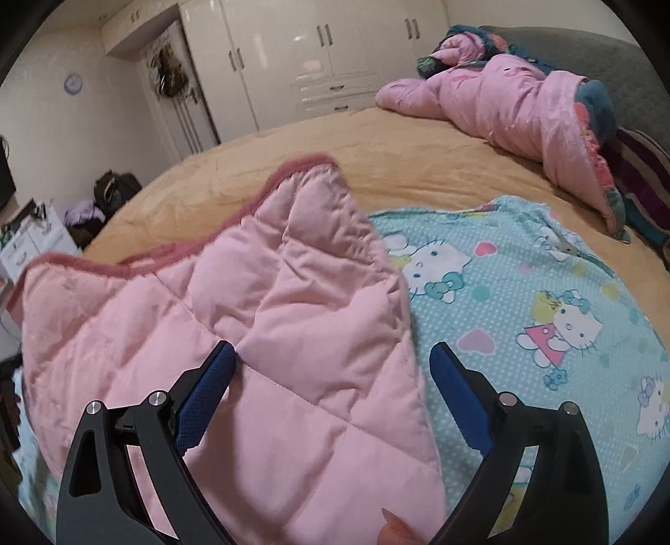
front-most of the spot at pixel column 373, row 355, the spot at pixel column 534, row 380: The spot at pixel column 373, row 355.
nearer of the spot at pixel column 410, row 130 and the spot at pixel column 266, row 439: The spot at pixel column 266, row 439.
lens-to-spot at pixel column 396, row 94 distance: 37.5 inches.
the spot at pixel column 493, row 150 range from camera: 21.0 inches.
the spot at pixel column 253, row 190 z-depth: 21.7 inches.
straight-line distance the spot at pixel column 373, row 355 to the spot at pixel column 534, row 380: 6.3 inches.
